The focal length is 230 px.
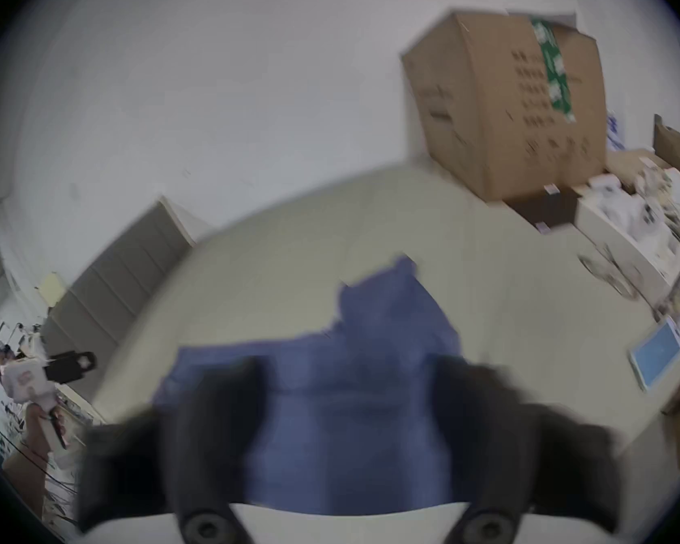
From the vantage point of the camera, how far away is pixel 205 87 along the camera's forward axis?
74.5 cm

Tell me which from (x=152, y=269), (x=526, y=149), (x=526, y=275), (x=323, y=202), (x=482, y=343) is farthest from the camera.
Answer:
(x=152, y=269)

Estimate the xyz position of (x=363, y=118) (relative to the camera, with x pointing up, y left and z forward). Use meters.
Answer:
(0.697, -0.105, 0.887)

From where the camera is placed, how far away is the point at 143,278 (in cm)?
89.6

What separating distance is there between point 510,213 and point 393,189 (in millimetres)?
405

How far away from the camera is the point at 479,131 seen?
0.438m

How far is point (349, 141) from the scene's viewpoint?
3.162 ft

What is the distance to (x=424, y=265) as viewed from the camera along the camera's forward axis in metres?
0.437

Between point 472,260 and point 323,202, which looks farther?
point 323,202

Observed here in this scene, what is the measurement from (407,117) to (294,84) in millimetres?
539

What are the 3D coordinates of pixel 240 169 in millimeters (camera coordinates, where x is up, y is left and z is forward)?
(525, 521, 1045)

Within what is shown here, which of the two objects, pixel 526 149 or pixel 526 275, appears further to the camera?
pixel 526 149

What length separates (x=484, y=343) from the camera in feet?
0.918

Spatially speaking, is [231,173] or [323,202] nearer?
[323,202]

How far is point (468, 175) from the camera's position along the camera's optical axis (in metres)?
0.596

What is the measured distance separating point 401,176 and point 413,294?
24.26 inches

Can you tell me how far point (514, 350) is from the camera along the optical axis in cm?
25.0

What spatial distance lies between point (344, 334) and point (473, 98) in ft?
2.001

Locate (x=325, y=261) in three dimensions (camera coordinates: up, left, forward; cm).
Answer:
(2.7, 3.5, 56.5)

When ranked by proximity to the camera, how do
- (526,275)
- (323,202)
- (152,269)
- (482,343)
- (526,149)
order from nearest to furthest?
(482,343) → (526,275) → (526,149) → (323,202) → (152,269)

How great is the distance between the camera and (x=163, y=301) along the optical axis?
2.584 ft

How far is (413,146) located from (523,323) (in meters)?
0.976

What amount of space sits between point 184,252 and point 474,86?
1.565 meters
